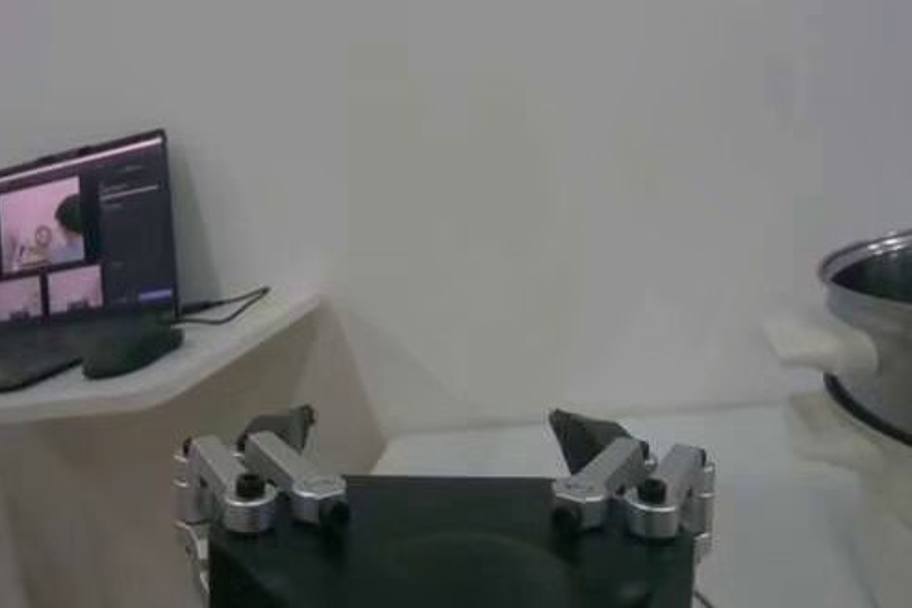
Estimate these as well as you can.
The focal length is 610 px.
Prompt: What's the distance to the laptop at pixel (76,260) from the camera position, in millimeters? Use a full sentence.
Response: From the lens, the laptop at pixel (76,260) is about 875 millimeters away.

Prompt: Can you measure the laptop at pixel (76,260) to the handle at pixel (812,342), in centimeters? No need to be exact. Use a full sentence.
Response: The direct distance between the laptop at pixel (76,260) and the handle at pixel (812,342) works out to 89 centimeters.

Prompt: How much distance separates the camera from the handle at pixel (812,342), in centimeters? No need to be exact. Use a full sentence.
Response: The handle at pixel (812,342) lies at roughly 33 centimeters from the camera.

